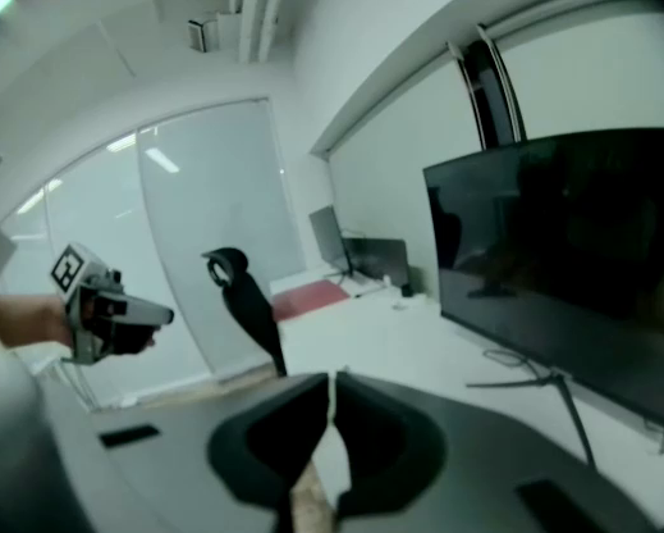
Let me know the depth of pixel (333, 451). 27.0 cm
Estimate the true distance between pixel (268, 283) and pixel (436, 117). 159.8 cm
For this image, determine the depth of pixel (436, 117). 62.5 cm
Which is further into the scene, pixel (406, 306) or pixel (374, 263)? pixel (374, 263)
Is pixel (482, 351) more than 80 cm from where the picture was taken? True or false? false
Can you estimate how far pixel (374, 263) is from pixel (406, 306)? 37.1 cm
